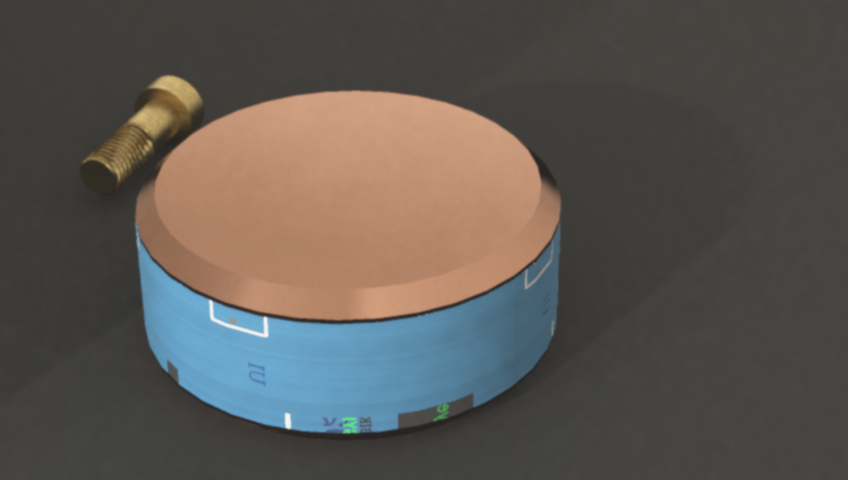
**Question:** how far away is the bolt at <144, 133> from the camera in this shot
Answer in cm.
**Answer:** about 46.2 cm

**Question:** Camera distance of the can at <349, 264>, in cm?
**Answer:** about 37.1 cm

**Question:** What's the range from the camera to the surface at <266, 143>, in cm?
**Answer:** about 41.0 cm

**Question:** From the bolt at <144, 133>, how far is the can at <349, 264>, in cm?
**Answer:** about 10.9 cm

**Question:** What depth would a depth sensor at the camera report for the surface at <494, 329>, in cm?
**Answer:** about 37.7 cm

